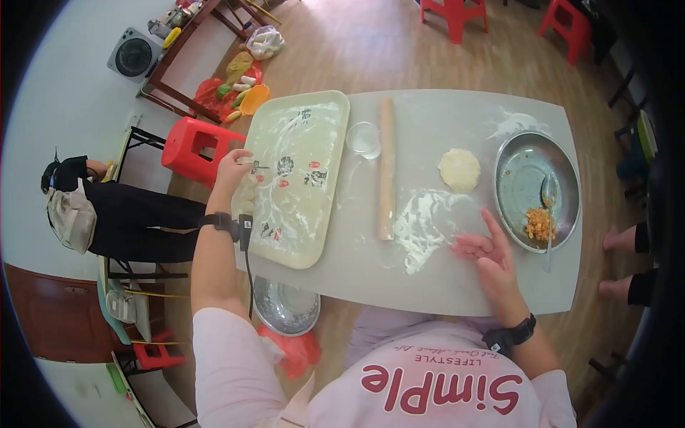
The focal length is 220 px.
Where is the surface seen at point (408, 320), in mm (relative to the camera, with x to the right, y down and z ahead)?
(159, 231, 384)

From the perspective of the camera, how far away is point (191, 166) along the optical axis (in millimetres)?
904

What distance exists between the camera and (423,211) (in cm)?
35.8

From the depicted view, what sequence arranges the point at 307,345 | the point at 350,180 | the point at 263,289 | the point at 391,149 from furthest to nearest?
1. the point at 263,289
2. the point at 307,345
3. the point at 350,180
4. the point at 391,149

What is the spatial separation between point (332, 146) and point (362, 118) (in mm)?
85

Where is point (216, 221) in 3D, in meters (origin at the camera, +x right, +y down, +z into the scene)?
(-0.203, 0.025, 0.352)

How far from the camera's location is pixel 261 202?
1.671ft

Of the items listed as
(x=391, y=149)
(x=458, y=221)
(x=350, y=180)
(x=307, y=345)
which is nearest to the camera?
(x=458, y=221)

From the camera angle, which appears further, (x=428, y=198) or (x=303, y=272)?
(x=303, y=272)

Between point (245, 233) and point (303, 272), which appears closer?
point (245, 233)

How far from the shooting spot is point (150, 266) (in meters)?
1.37

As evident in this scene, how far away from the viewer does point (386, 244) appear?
0.38m

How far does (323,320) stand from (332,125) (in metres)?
0.80

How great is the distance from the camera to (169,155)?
902 mm

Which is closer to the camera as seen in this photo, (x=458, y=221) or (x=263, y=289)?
(x=458, y=221)

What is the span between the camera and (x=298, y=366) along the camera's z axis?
0.80m

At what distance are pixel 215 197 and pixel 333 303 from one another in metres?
0.71

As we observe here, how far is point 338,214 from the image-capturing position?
422 mm

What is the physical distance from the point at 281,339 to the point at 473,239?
90.8 cm

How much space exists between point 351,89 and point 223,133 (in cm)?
72.9

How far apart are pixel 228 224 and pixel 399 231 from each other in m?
0.31

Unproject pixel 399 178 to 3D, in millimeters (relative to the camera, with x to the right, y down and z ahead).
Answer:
(124, -51, 381)

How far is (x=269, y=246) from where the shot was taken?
47.9cm
